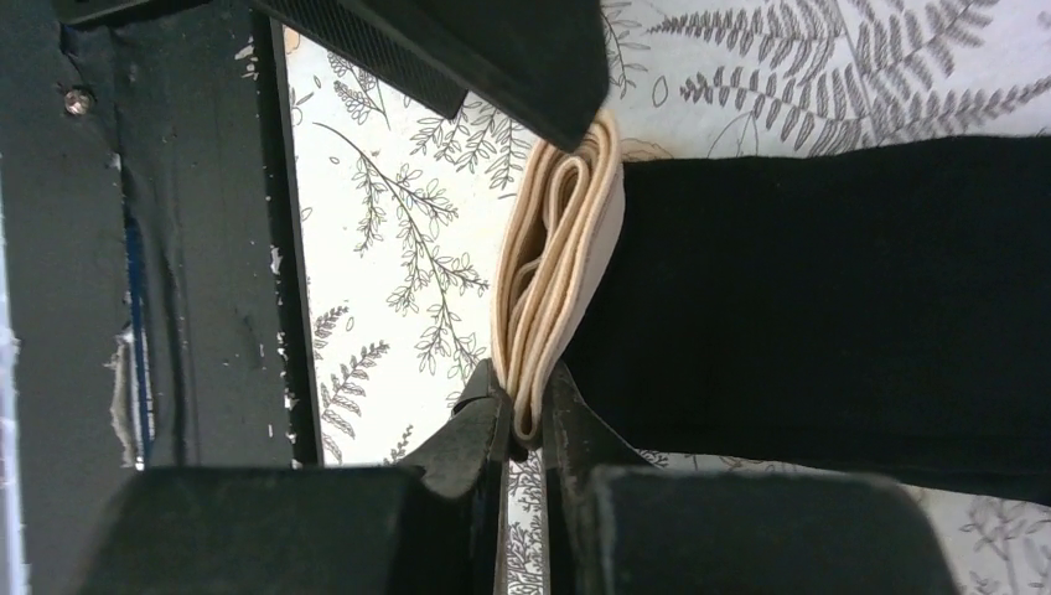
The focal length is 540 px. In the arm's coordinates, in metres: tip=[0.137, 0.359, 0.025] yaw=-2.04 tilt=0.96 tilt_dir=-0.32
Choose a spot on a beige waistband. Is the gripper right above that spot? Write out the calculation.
Beige waistband: pixel (545, 260)
Spot straight below the gripper: (541, 366)
Gap right in the image ≈ 0.012 m
Gap up in the image ≈ 0.025 m
Image right, in the arm's axes = (cos(yaw), sin(yaw)) = (cos(-2.04), sin(-2.04)) = (-0.452, -0.892)
Image up, in the arm's axes = (-sin(yaw), cos(yaw)) = (0.892, -0.452)
Move = gap right × image right + gap up × image up = 0.012 × (-0.452, -0.892) + 0.025 × (0.892, -0.452) = (0.017, -0.022) m
Goal = tip + move = (0.137, 0.359) + (0.017, -0.022) = (0.154, 0.337) m
Distance to move = √(0.017² + (-0.022)²) = 0.028 m
Lined up (within 0.02 m)? 0.028 ≥ 0.02, so no
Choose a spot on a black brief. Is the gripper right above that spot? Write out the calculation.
Black brief: pixel (818, 298)
Spot straight below the gripper: (541, 366)
Gap right in the image ≈ 0.080 m
Gap up in the image ≈ 0.019 m
Image right, in the arm's axes = (cos(yaw), sin(yaw)) = (cos(-2.04), sin(-2.04)) = (-0.452, -0.892)
Image up, in the arm's axes = (-sin(yaw), cos(yaw)) = (0.892, -0.452)
Move = gap right × image right + gap up × image up = 0.080 × (-0.452, -0.892) + 0.019 × (0.892, -0.452) = (-0.019, -0.080) m
Goal = tip + move = (0.137, 0.359) + (-0.019, -0.080) = (0.118, 0.279) m
Distance to move = √((-0.019)² + (-0.080)²) = 0.082 m
Lined up (within 0.02 m)? 0.082 ≥ 0.02, so no
